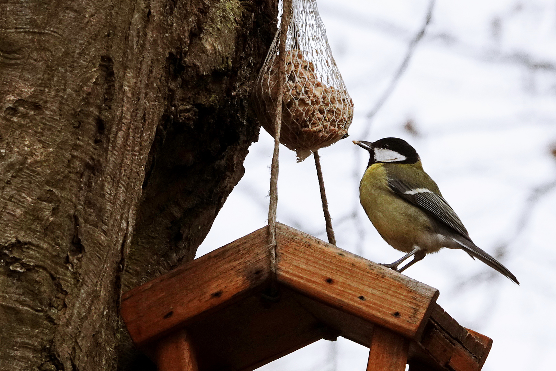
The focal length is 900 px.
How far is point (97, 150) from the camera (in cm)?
39.2
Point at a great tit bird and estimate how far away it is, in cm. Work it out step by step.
Position in the image: (412, 207)
Endpoints: (354, 141), (518, 283)
Apparent span = √((518 - 354)² + (283 - 141)²) = 217 px
True span ≈ 14.0 cm
Distance = focal length · true span / apparent span = 900 · 14.0 / 217 = 58.1 cm
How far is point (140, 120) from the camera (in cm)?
40.8
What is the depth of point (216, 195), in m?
0.487
